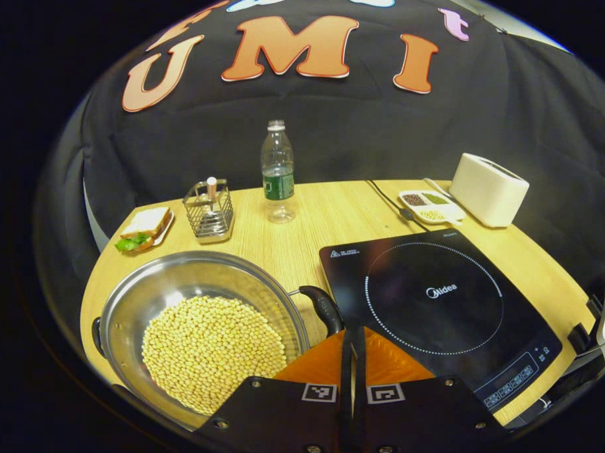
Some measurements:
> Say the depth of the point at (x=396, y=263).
Approximately 26.2 cm.
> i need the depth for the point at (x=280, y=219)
Approximately 45.2 cm.
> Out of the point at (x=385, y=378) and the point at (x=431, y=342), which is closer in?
The point at (x=385, y=378).
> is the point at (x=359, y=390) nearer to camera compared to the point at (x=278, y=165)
Yes.
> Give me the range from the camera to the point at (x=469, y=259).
Approximately 24.9 cm.
